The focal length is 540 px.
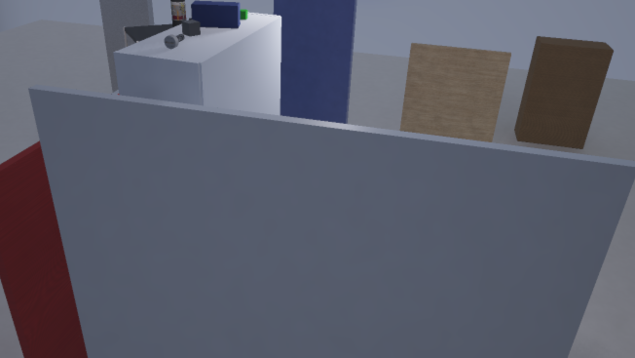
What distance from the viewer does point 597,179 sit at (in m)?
0.711

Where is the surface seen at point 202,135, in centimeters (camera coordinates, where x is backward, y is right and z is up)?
(-81.2, -17.5, 6.6)

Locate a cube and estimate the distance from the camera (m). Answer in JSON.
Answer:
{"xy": [191, 27], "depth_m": 1.011}

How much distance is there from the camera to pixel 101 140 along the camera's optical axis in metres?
0.859

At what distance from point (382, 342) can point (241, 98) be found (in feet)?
1.743

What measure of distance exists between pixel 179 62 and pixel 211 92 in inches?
3.05

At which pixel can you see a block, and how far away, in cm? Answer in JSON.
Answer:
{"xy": [216, 14], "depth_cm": 107.2}

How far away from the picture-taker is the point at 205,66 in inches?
34.95

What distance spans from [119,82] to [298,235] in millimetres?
410

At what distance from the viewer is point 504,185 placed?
2.439ft

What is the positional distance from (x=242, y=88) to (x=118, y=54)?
24.8 cm

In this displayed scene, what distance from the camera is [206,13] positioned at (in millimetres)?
1071

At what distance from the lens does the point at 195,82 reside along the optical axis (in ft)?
2.906

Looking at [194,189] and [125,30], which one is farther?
[125,30]

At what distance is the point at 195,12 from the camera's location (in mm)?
1069

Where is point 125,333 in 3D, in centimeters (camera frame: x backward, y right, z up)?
(-106.1, -38.2, -30.5)

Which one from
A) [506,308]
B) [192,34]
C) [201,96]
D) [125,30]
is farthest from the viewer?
[125,30]

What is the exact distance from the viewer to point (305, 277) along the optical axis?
2.937 feet

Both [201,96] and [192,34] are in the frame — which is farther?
[192,34]
